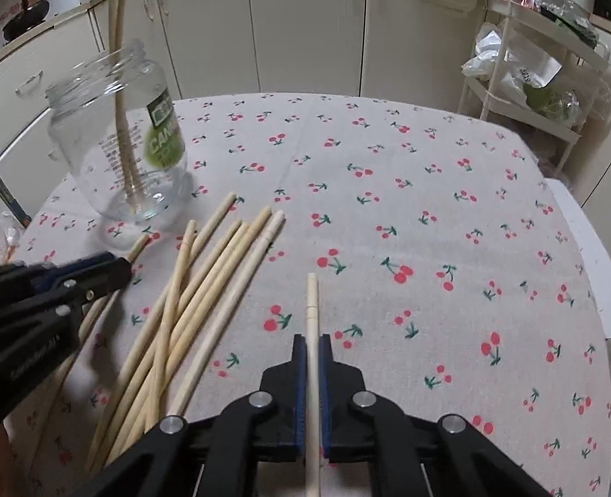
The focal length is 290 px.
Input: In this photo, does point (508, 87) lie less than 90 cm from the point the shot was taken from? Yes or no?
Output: yes
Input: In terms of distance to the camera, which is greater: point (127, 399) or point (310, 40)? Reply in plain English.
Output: Point (310, 40), I'd say.
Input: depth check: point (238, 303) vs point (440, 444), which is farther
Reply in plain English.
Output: I'd go with point (238, 303).
